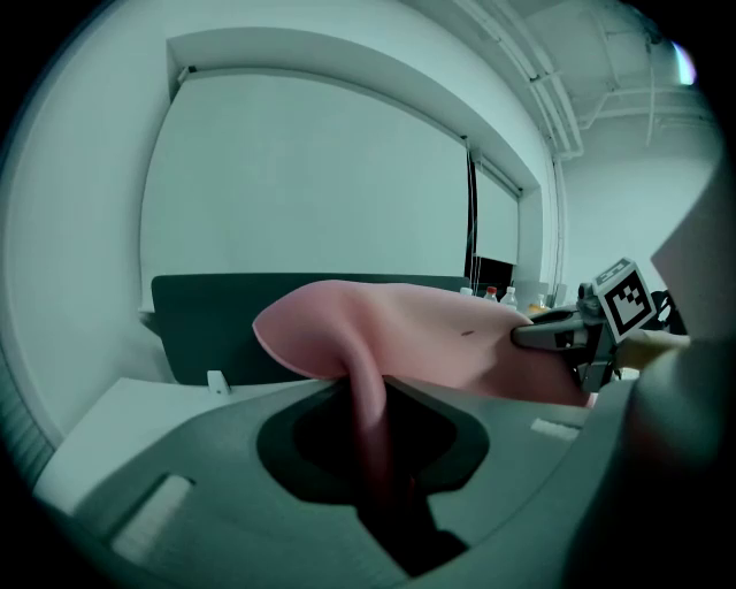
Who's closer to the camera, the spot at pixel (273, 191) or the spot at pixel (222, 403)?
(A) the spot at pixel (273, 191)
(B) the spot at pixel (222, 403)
(B) the spot at pixel (222, 403)
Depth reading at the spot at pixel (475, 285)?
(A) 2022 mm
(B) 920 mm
(B) 920 mm
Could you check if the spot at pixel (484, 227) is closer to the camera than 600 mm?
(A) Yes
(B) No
(B) No
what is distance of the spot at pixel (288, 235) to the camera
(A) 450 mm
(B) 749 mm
(A) 450 mm
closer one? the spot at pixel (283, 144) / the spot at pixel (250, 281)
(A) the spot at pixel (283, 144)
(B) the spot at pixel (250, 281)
(B) the spot at pixel (250, 281)
